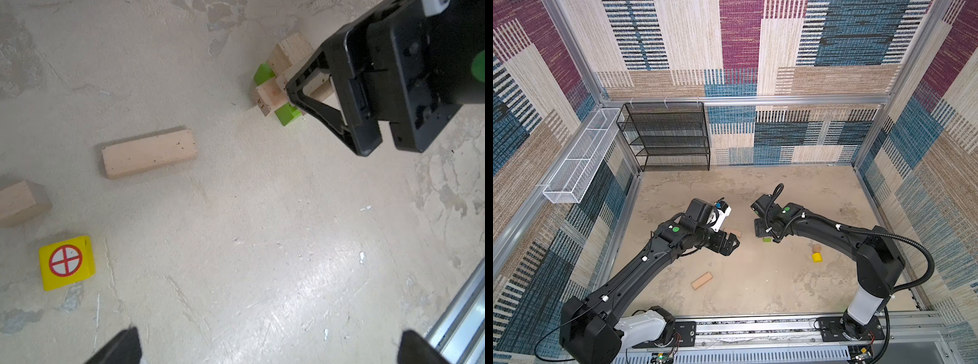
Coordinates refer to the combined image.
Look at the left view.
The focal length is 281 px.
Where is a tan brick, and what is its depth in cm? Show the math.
Position in the image: (148, 152)
Edges: (145, 136), (153, 169)
Size in the image = √((153 - 145)² + (169 - 136)²) = 34 px
Actual size ≈ 2.8 cm
Distance = focal length · actual size / size in the image = 281 · 2.8 / 34 = 23.1 cm
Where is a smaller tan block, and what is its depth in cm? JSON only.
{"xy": [11, 203], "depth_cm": 19.5}
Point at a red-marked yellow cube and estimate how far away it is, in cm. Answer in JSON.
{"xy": [66, 262], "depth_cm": 20.6}
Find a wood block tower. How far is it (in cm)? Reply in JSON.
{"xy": [277, 91], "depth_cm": 26.3}
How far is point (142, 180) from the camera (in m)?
0.252
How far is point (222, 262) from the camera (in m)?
0.259
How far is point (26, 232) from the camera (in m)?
0.218
